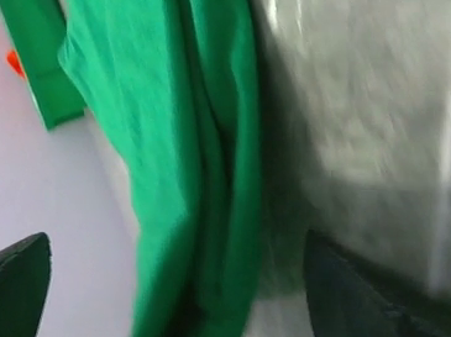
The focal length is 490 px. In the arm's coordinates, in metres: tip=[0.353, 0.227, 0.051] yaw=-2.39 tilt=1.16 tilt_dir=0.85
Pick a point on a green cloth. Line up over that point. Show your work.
Green cloth: at (156, 53)
Spot straight below the gripper: (181, 245)
Gap right in the image ≈ -0.056 m
Gap up in the image ≈ 0.026 m
Image right, in the arm's axes = (cos(yaw), sin(yaw)) = (cos(-2.39), sin(-2.39)) = (-0.731, -0.683)
Image up, in the arm's axes = (-sin(yaw), cos(yaw)) = (0.683, -0.731)
Move = gap right × image right + gap up × image up = -0.056 × (-0.731, -0.683) + 0.026 × (0.683, -0.731) = (0.059, 0.019) m
Target = tip + move = (0.353, 0.227) + (0.059, 0.019) = (0.412, 0.246) m
Distance to move = √(0.059² + 0.019²) = 0.062 m
Lined up before moving (within 0.02 m)? 0.062 ≥ 0.02, so no
